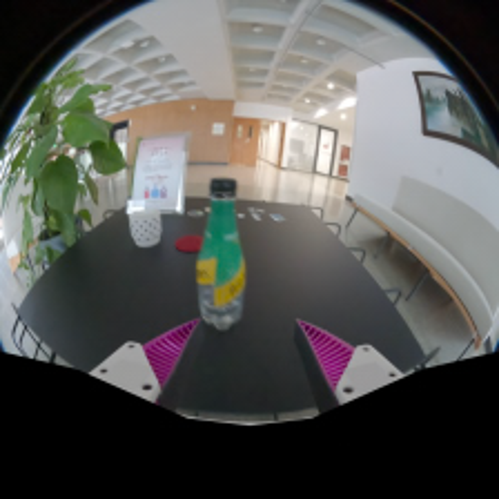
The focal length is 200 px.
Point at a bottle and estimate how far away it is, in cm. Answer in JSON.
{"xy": [221, 268], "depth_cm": 22.1}
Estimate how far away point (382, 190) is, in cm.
231.4
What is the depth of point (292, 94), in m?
4.743
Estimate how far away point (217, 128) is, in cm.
590.4
